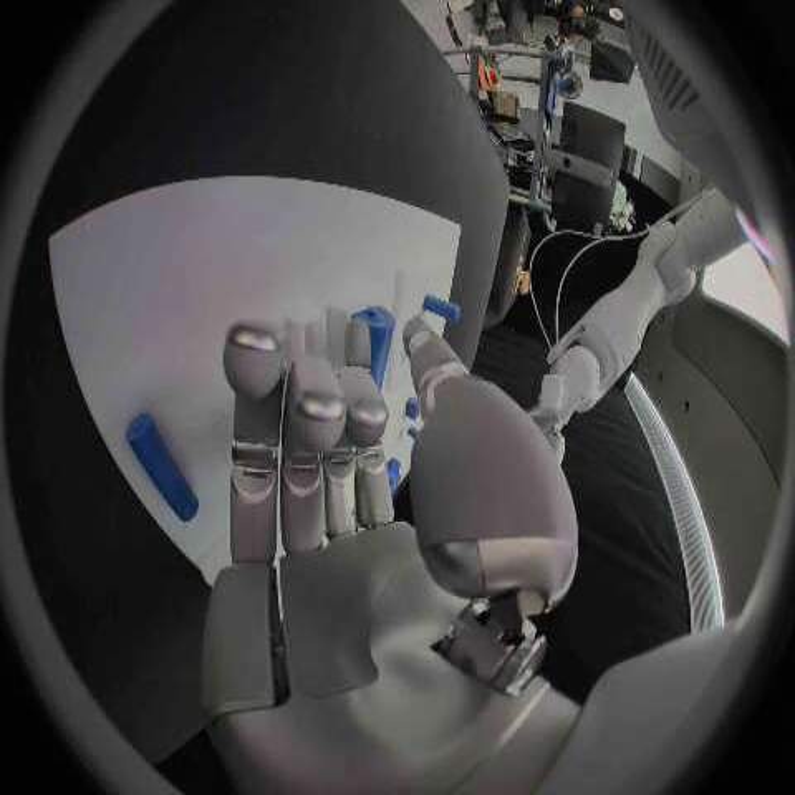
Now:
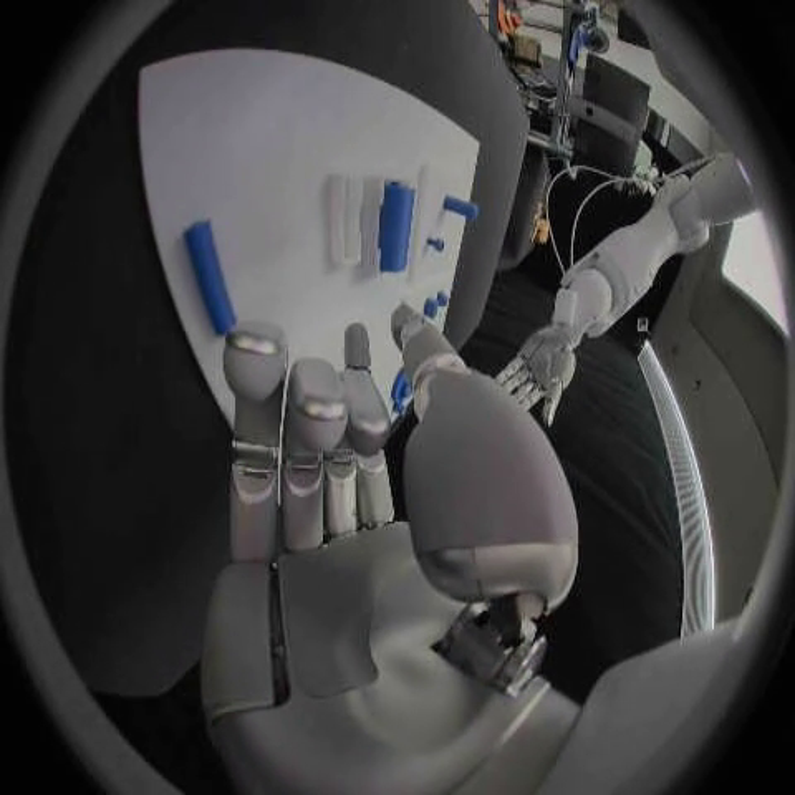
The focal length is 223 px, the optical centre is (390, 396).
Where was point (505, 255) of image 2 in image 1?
[489, 316]
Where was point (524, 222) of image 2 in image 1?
[506, 280]
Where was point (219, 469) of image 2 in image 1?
[199, 603]
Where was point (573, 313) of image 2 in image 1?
[561, 396]
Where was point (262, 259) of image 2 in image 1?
[218, 428]
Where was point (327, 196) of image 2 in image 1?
[285, 343]
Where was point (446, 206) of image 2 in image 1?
[425, 306]
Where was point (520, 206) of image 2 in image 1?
[502, 264]
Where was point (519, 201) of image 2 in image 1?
[500, 259]
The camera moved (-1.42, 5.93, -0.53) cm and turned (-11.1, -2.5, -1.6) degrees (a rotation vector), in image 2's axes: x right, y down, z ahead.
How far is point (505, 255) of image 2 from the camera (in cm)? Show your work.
Same point in image 1: (489, 316)
Lens distortion: too large to triangulate
Depth ≈ 116.7 cm
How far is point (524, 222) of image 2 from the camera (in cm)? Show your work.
Same point in image 1: (506, 280)
Lens distortion: too large to triangulate
Depth ≈ 102.4 cm
